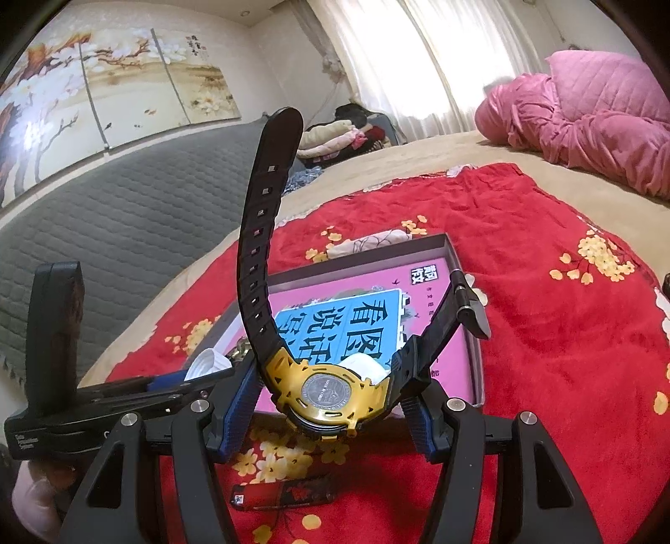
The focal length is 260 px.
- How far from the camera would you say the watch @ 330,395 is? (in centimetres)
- 10.8 centimetres.
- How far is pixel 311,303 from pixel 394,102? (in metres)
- 2.688 metres.
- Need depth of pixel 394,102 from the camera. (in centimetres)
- 209.8 centimetres.
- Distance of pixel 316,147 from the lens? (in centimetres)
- 173.6 centimetres.
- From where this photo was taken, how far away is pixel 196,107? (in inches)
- 47.2 inches.
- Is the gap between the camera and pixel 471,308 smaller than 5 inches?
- Yes.
